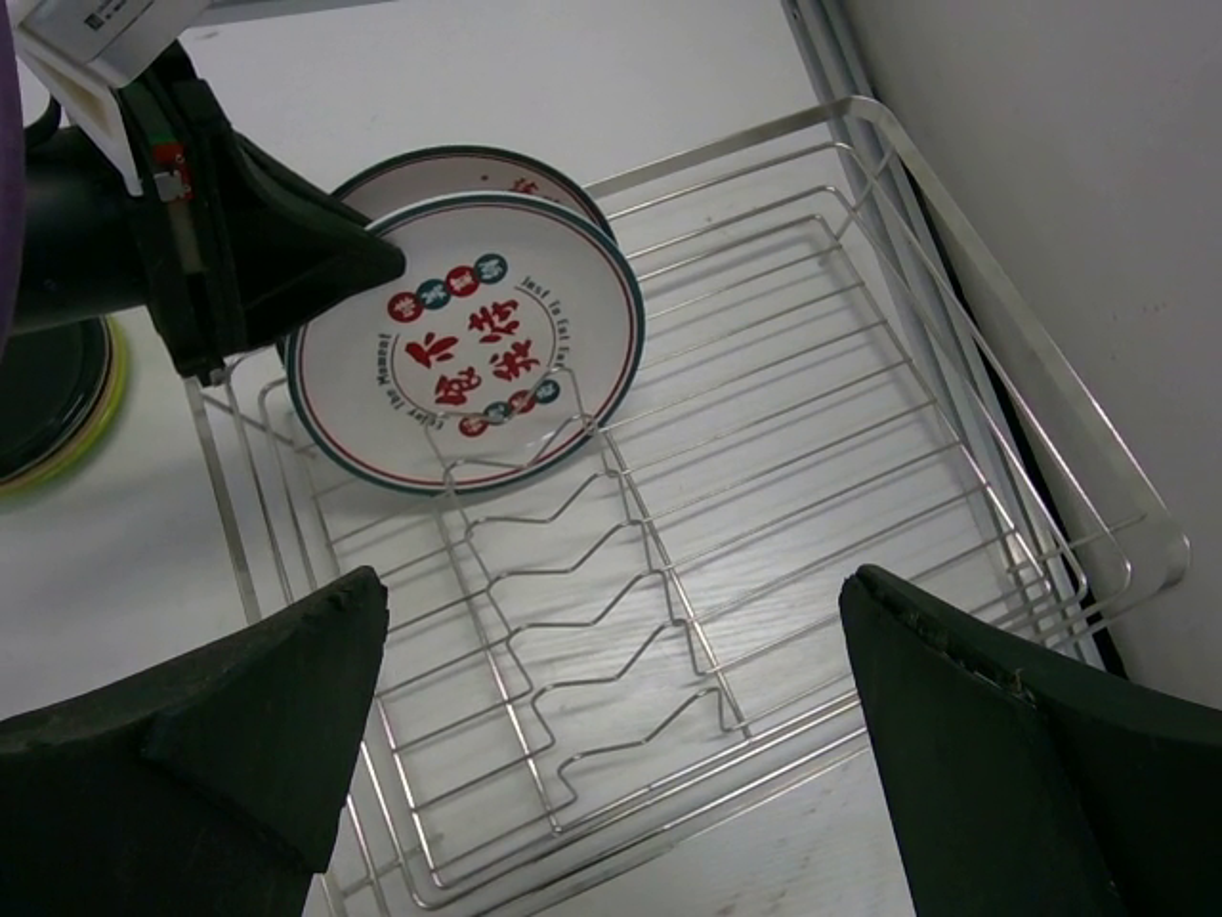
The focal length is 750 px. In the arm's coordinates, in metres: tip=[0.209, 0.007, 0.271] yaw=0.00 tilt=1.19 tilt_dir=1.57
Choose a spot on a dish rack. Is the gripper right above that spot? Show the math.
Dish rack: pixel (617, 663)
Where the gripper would land: (613, 684)
Error right in the picture ≈ 0.003 m
Error up in the picture ≈ 0.011 m
Picture right, in the arm's axes = (cos(yaw), sin(yaw)) = (cos(0.00), sin(0.00)) = (1.000, 0.000)
Picture up, in the arm's axes = (-sin(yaw), cos(yaw)) = (0.000, 1.000)
Move = error right · picture right + error up · picture up = 0.003 · (1.000, 0.000) + 0.011 · (0.000, 1.000) = (0.003, 0.011) m
Target = tip + move = (0.209, 0.007) + (0.003, 0.011) = (0.212, 0.018) m
Distance to move = √(0.003² + 0.011²) = 0.011 m
Lined up (within 0.02 m)? 0.011 < 0.02, so yes
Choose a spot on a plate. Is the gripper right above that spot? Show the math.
Plate: pixel (464, 373)
Where the gripper would land: (613, 684)
Error right in the picture ≈ -0.076 m
Error up in the picture ≈ 0.151 m
Picture right, in the arm's axes = (cos(yaw), sin(yaw)) = (cos(0.00), sin(0.00)) = (1.000, 0.000)
Picture up, in the arm's axes = (-sin(yaw), cos(yaw)) = (0.000, 1.000)
Move = error right · picture right + error up · picture up = -0.076 · (1.000, 0.000) + 0.151 · (0.000, 1.000) = (-0.076, 0.151) m
Target = tip + move = (0.209, 0.007) + (-0.076, 0.151) = (0.133, 0.158) m
Distance to move = √((-0.076)² + 0.151²) = 0.169 m
Lined up (within 0.02 m)? 0.169 ≥ 0.02, so no
